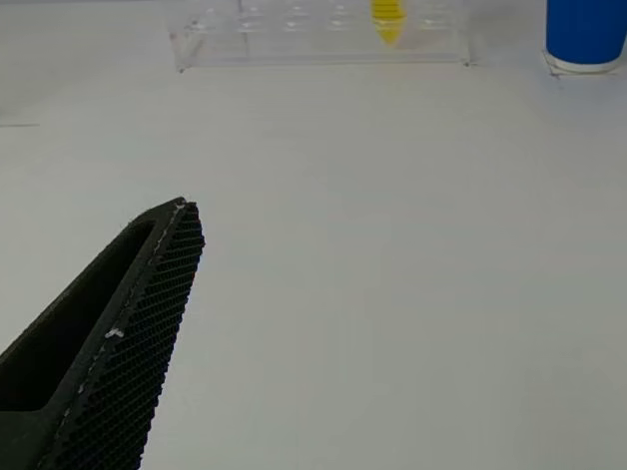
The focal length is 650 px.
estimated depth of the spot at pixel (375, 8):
50.7 centimetres
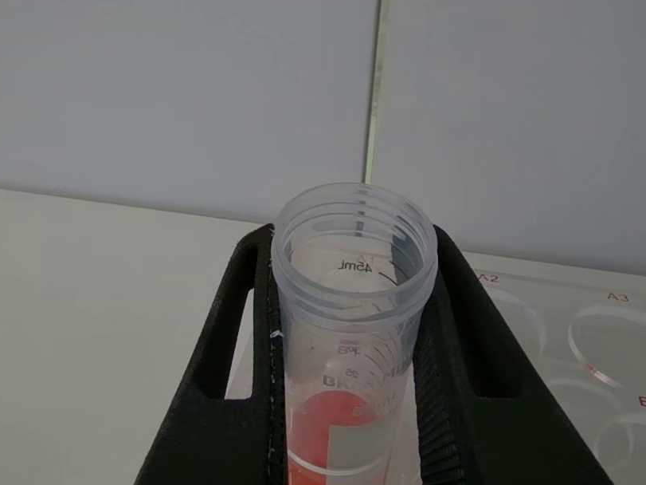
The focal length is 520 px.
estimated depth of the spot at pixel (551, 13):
20.5 centimetres
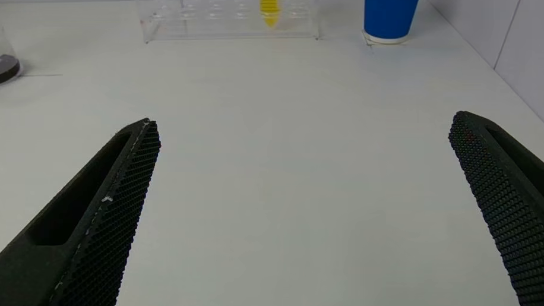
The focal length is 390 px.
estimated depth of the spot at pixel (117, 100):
40.6 centimetres
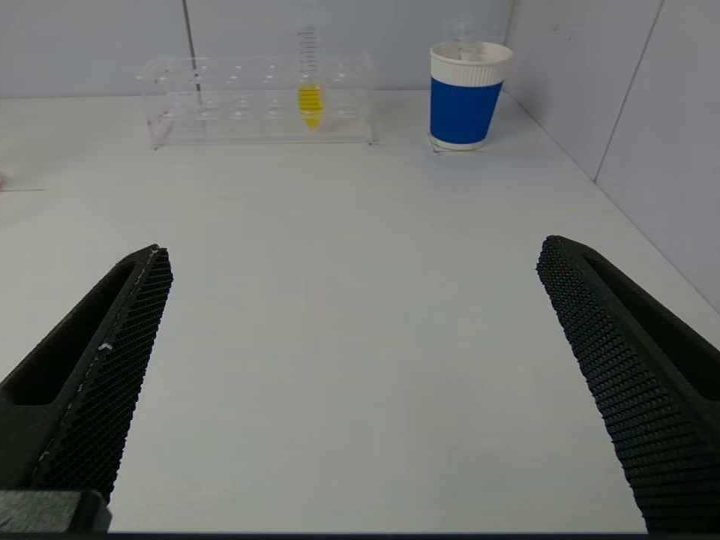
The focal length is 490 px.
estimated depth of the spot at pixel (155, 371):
26.9 centimetres
